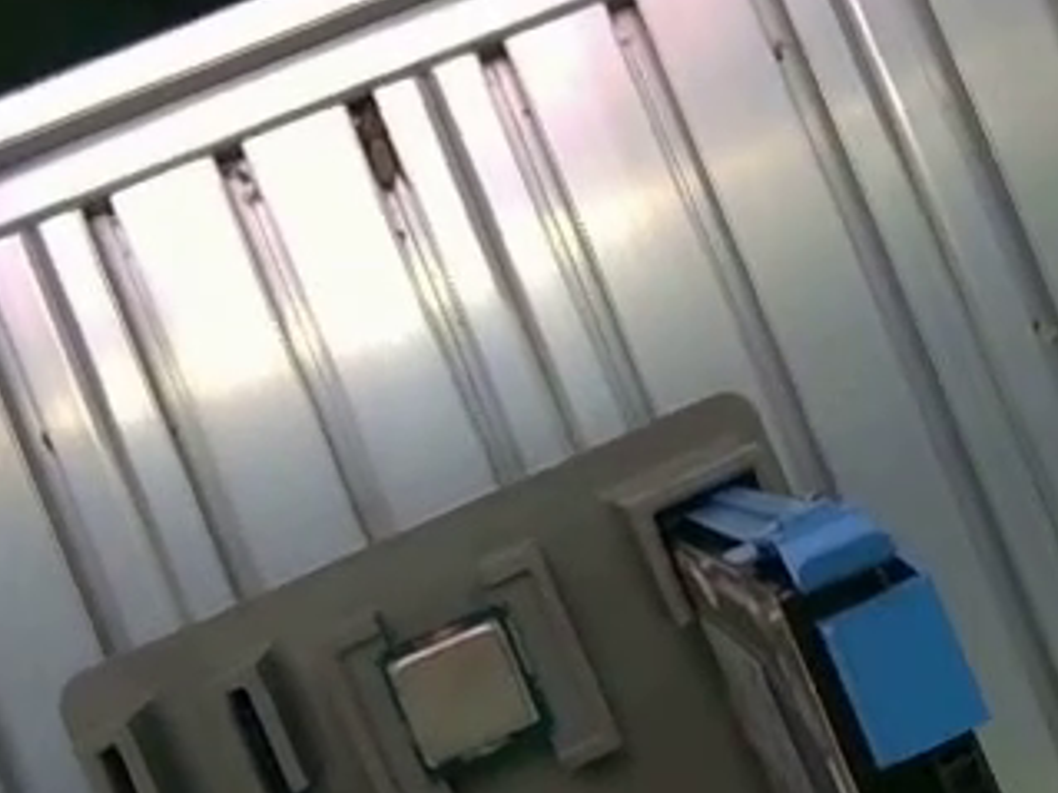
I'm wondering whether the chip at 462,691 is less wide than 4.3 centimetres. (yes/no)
Yes
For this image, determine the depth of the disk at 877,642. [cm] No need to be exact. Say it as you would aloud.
Twenty-one centimetres
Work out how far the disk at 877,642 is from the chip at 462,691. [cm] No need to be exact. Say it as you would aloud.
Sixteen centimetres
